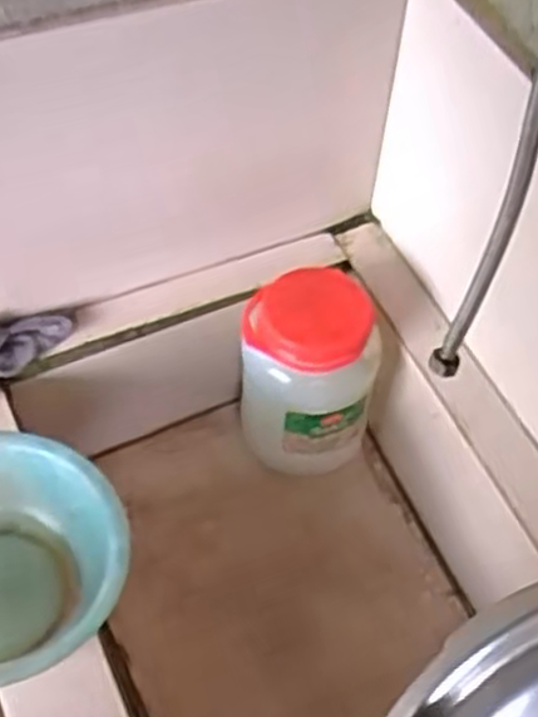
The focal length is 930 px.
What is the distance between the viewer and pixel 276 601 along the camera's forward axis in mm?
1215

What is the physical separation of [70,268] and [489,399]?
1.760 ft

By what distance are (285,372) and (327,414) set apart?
0.08 metres

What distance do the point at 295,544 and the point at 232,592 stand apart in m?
0.11

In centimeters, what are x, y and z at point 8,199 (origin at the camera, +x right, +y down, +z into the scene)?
(-29.4, -17.9, 107.0)

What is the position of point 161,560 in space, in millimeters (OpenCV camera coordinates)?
(-141, 265, 1226)

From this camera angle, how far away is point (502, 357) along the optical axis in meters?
1.03

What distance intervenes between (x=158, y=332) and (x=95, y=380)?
11.1cm

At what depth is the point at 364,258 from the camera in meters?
1.29

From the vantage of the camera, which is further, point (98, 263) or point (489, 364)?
point (98, 263)

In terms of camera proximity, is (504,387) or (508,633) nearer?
(508,633)

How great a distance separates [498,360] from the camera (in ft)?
3.40

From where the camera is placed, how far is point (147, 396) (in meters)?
1.29

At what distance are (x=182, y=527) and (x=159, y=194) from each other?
43.7 centimetres

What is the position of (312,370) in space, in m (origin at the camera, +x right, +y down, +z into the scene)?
(0.053, 0.015, 1.128)

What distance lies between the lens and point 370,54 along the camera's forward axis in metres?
1.04

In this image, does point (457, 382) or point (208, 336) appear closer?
point (457, 382)

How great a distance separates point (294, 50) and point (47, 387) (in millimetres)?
529

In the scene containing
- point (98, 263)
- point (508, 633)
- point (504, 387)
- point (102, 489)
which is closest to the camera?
point (508, 633)

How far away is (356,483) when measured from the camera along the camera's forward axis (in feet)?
4.28

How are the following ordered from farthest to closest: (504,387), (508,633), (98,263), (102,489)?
(98,263)
(504,387)
(102,489)
(508,633)

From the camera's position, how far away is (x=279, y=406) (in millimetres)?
1185

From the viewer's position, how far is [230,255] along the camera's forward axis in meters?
1.25
